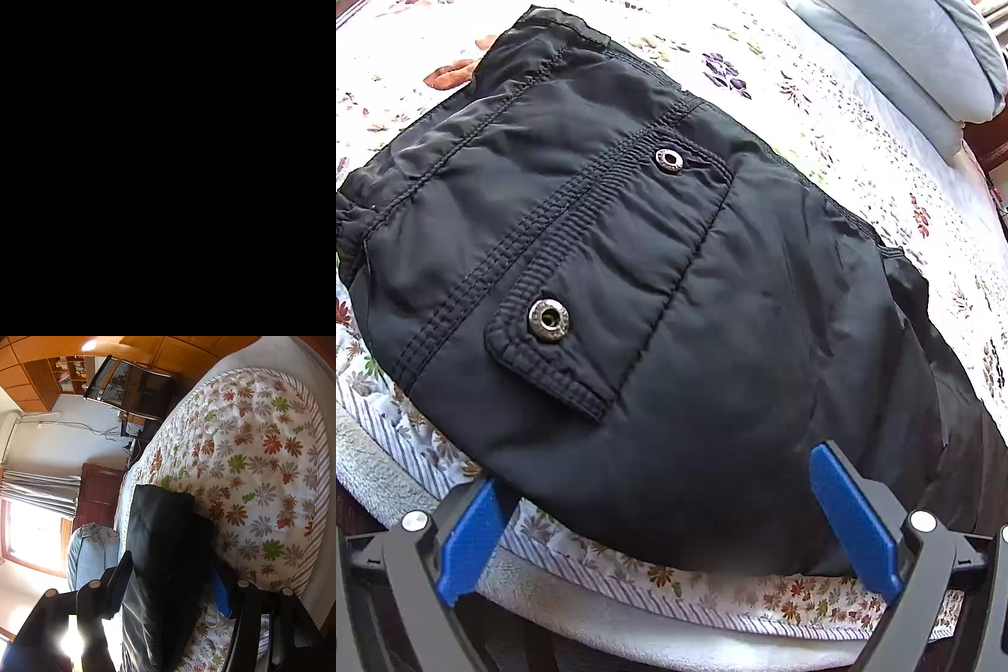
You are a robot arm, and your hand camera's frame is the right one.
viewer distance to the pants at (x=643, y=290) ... 12 cm
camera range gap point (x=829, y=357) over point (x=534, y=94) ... 5 cm
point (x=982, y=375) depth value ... 38 cm
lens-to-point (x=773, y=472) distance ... 13 cm
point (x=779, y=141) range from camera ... 32 cm
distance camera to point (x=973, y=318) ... 43 cm
